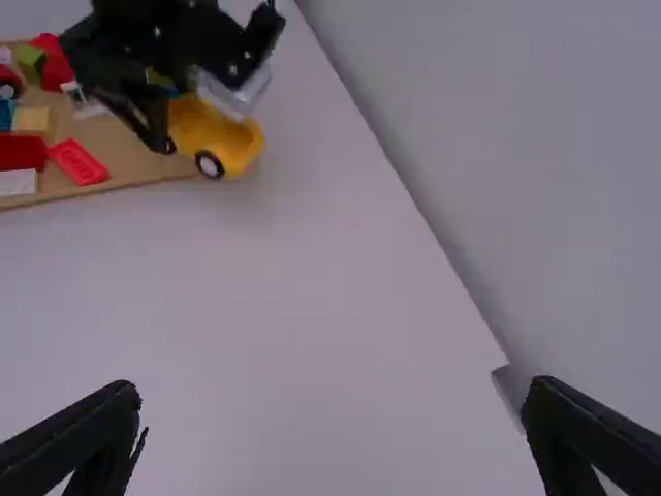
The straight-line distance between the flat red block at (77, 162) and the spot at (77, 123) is 0.075 m.
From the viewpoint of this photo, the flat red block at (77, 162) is 0.432 m away.
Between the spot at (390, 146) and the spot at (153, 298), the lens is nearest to the spot at (153, 298).
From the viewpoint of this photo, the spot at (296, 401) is 0.362 m away.
